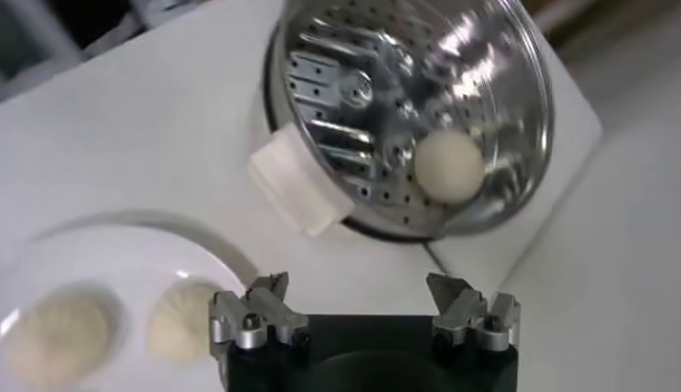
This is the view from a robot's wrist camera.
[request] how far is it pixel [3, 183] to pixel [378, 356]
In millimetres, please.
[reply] approximately 414mm
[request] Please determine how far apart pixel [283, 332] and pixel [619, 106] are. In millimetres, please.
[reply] approximately 654mm
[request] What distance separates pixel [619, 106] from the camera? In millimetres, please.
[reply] approximately 566mm
